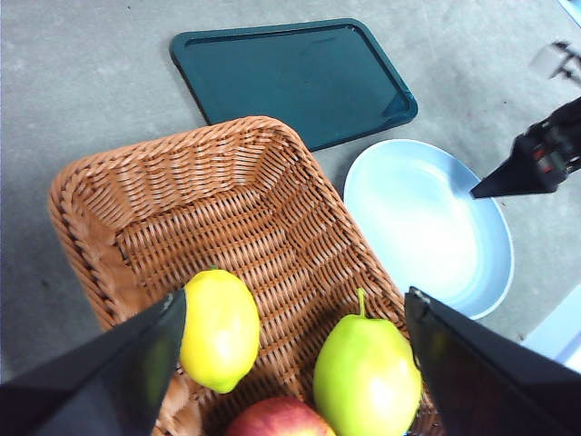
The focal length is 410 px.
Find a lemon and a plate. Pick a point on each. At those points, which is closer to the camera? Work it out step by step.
Lemon: pixel (219, 351), depth ≈ 25.5 cm
Plate: pixel (440, 241), depth ≈ 44.9 cm
Compare the depths: 25.5 < 44.9
Answer: lemon
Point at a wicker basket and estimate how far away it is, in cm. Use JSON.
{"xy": [232, 195], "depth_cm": 36.9}
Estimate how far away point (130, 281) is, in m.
0.29
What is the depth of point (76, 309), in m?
0.30
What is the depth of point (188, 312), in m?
0.26
